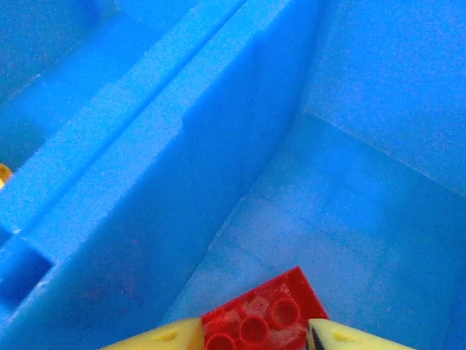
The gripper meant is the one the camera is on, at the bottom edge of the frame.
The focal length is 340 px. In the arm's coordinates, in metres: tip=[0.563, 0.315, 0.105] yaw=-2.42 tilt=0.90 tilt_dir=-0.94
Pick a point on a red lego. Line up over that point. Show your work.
Red lego: pixel (254, 334)
Spot straight below the gripper: (240, 347)
Gap right in the picture: about 0.006 m
Gap up in the picture: about 0.005 m
Picture right, in the arm's axes = (cos(yaw), sin(yaw)) = (cos(-2.42), sin(-2.42)) = (-0.751, -0.661)
Picture up, in the arm's axes = (-sin(yaw), cos(yaw)) = (0.661, -0.751)
Move = gap right * picture right + gap up * picture up = 0.006 * (-0.751, -0.661) + 0.005 * (0.661, -0.751) = (-0.001, -0.008) m
Goal = tip + move = (0.563, 0.315) + (-0.001, -0.008) = (0.562, 0.307) m
Distance to move = sqrt((-0.001)^2 + (-0.008)^2) = 0.008 m
Lined up already (within 0.02 m)? 0.008 < 0.02, so yes
